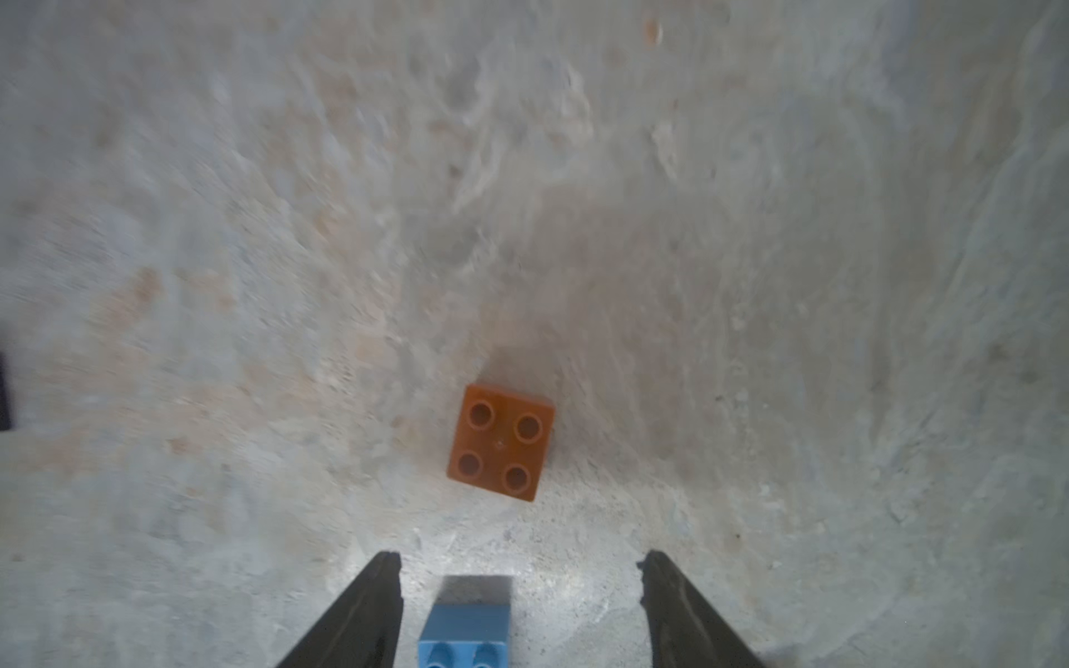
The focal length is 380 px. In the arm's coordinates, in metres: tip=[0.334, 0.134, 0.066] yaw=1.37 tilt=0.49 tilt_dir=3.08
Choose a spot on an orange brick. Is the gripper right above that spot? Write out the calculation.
Orange brick: at (500, 441)
Spot straight below the gripper: (530, 492)
Gap right in the picture ≈ -0.010 m
Gap up in the picture ≈ 0.023 m
Picture right, in the arm's axes = (cos(yaw), sin(yaw)) = (cos(1.37), sin(1.37)) = (0.199, 0.980)
Picture up, in the arm's axes = (-sin(yaw), cos(yaw)) = (-0.980, 0.199)
Move = gap right × picture right + gap up × picture up = -0.010 × (0.199, 0.980) + 0.023 × (-0.980, 0.199) = (-0.025, -0.005) m
New position = tip + move = (0.334, 0.134) + (-0.025, -0.005) = (0.309, 0.129) m
Length of the move = √((-0.025)² + (-0.005)²) = 0.025 m
Lined up (within 0.02 m)? 0.025 ≥ 0.02, so no
